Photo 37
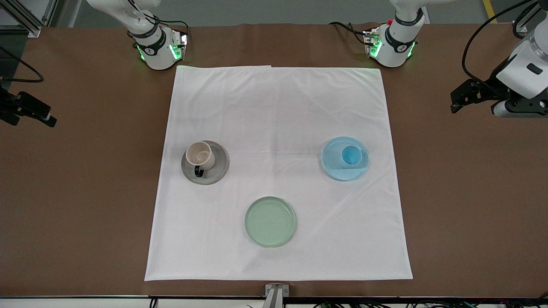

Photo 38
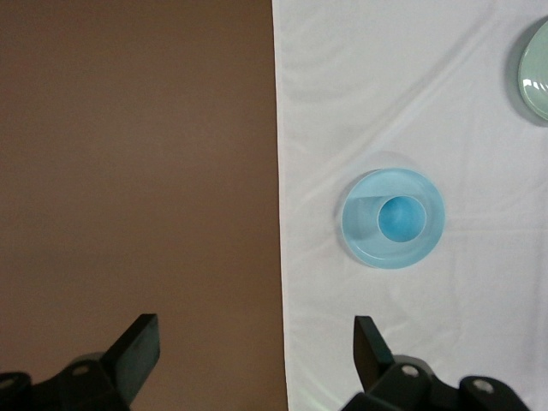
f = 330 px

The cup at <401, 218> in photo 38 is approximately 7.9 centimetres in width.
